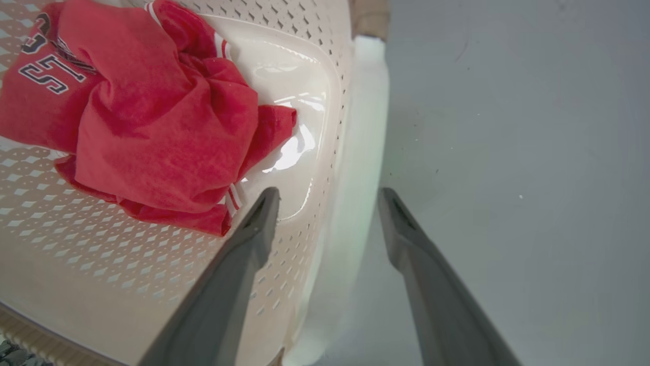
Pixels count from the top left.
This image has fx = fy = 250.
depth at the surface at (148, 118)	18.1 centimetres.
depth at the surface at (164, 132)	18.4 centimetres.
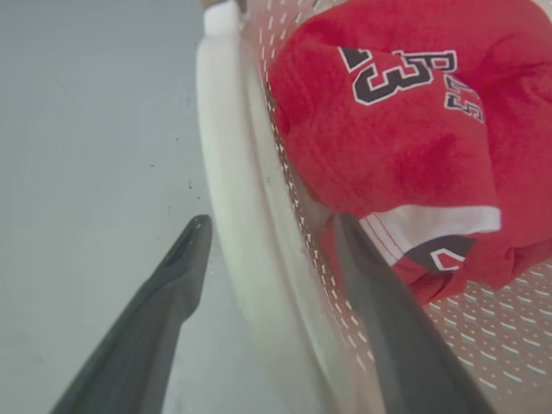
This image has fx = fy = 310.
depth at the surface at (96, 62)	24.0 centimetres.
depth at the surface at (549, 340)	17.0 centimetres.
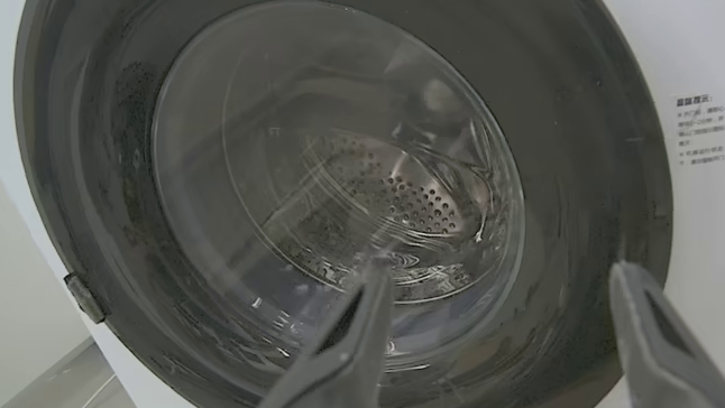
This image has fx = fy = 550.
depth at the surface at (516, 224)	40.1 centimetres.
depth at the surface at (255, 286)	55.8 centimetres.
